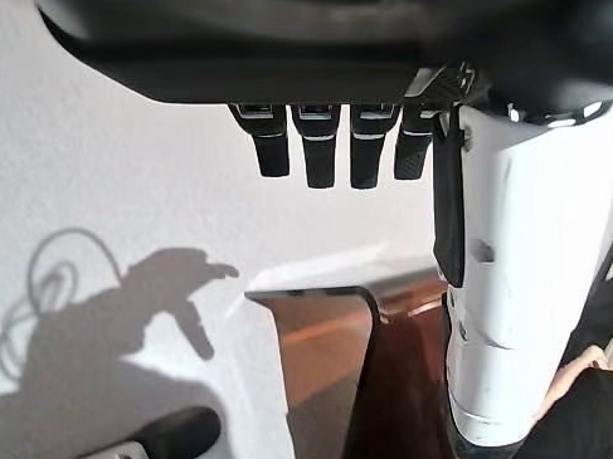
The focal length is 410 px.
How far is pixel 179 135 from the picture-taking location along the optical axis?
24.88 inches

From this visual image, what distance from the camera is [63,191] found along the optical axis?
0.56 meters

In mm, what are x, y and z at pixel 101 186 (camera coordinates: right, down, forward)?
(-275, -59, 579)

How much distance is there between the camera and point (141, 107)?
0.62 m

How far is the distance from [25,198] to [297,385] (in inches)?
17.81

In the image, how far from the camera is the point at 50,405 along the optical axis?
514 mm

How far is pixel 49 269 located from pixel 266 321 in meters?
0.29

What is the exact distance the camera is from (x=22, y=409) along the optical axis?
502mm

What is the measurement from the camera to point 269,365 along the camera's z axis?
0.64 meters

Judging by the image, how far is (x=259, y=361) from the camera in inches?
24.83

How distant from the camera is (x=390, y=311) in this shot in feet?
1.06

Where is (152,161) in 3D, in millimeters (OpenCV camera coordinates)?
(-220, -99, 610)

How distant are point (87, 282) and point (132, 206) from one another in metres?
0.11

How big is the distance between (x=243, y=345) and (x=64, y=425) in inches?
8.91

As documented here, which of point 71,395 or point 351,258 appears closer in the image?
point 71,395

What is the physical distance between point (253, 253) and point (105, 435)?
0.29m

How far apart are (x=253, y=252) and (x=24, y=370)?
0.31 metres

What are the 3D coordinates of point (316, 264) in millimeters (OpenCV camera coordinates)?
(19, 61, 702)

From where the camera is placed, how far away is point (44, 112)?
0.57 metres
